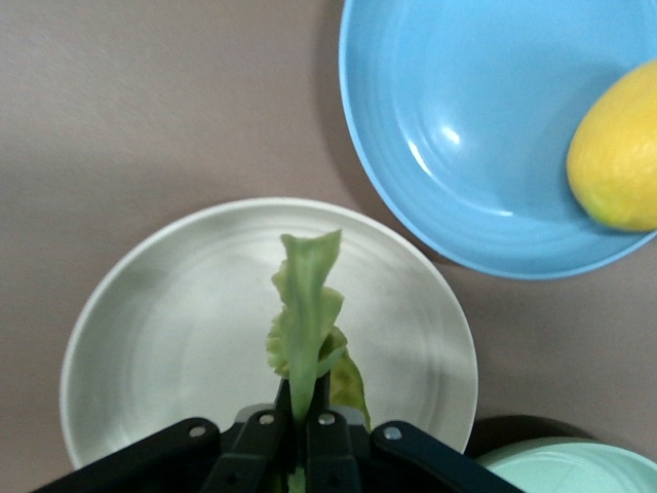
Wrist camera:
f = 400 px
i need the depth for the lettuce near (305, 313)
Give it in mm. about 138 mm
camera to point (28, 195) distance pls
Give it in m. about 0.187 m
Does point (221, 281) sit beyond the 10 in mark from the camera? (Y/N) N
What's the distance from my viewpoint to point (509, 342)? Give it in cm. about 22.4 cm
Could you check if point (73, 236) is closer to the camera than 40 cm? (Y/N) Y
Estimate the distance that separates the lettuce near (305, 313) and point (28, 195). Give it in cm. about 15.1 cm
